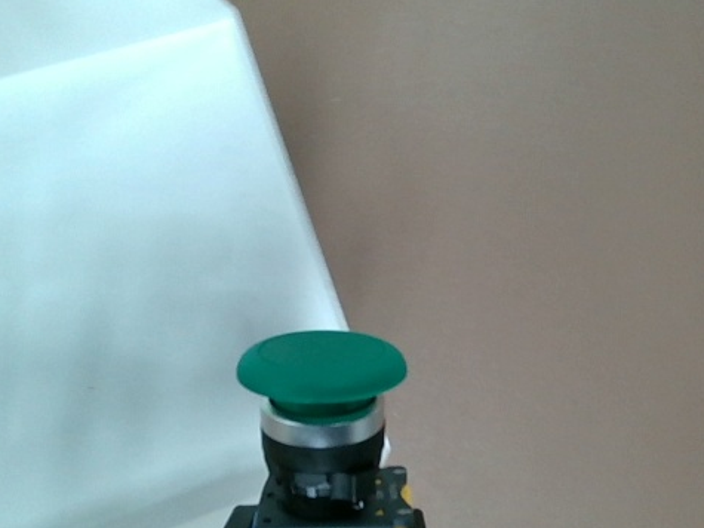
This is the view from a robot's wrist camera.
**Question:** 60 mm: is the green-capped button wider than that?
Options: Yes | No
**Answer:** No

